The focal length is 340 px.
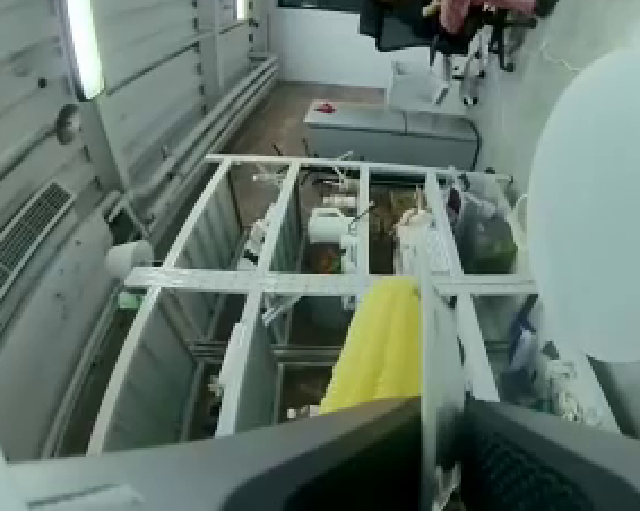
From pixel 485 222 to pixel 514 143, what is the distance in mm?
730

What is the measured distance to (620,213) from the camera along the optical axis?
13.61 inches

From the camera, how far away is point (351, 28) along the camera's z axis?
4.390 meters

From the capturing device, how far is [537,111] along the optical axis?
5.159ft

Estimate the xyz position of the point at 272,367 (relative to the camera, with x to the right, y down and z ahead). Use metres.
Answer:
(-0.235, 0.517, 1.646)

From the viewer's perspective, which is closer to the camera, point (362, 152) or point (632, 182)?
point (632, 182)

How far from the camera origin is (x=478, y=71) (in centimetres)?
243.2

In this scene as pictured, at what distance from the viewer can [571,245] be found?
18.78 inches

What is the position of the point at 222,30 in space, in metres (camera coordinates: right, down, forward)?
(-1.299, -2.557, 3.761)

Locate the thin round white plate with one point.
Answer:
(426, 315)

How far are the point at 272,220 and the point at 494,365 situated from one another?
1332 millimetres

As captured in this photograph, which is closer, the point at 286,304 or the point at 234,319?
the point at 286,304

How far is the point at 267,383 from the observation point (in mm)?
1528

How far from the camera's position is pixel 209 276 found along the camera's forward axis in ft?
4.729

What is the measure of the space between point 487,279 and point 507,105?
1.438 meters

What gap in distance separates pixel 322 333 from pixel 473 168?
1.888 m

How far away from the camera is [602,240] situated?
39.1 cm

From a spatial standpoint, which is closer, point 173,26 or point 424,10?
point 424,10
